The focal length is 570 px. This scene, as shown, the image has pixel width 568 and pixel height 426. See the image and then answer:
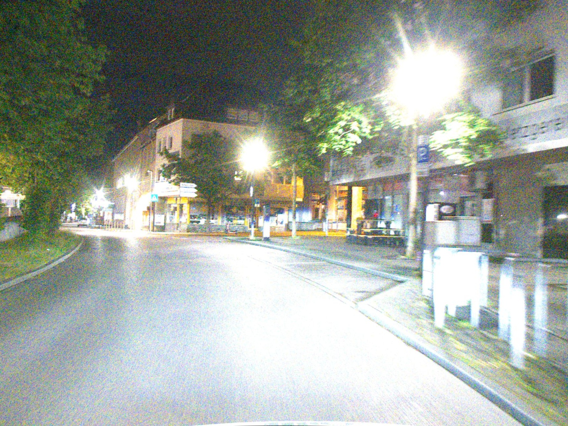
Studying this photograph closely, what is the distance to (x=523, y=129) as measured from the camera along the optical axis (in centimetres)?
1766

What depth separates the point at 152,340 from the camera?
697 cm

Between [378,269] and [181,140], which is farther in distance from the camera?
[181,140]

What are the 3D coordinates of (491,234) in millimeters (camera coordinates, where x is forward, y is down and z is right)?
(20639, 717, 7430)

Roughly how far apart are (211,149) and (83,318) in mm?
38948

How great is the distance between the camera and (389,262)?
17.2 metres

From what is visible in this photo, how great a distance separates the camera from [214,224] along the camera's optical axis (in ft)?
175

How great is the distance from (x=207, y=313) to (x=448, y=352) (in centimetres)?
402

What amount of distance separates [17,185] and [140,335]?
73.6 ft

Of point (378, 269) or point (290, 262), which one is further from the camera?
point (290, 262)

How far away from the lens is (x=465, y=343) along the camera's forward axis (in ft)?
21.0

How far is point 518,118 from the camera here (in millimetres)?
17942

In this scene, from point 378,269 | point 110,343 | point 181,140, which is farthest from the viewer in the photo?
point 181,140

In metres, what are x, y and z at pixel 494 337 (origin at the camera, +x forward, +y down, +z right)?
(6.88, 1.41, 2.51)

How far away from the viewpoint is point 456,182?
23.2 m

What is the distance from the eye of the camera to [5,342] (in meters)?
6.71

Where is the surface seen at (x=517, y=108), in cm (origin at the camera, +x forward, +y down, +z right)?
(1824, -316, 742)

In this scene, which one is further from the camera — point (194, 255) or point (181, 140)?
point (181, 140)

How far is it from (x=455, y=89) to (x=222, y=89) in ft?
133

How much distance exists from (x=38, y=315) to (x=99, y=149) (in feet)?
66.4

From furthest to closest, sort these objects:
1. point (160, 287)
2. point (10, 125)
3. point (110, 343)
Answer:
point (10, 125), point (160, 287), point (110, 343)

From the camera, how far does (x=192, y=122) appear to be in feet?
168

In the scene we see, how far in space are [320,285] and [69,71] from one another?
27.6 feet
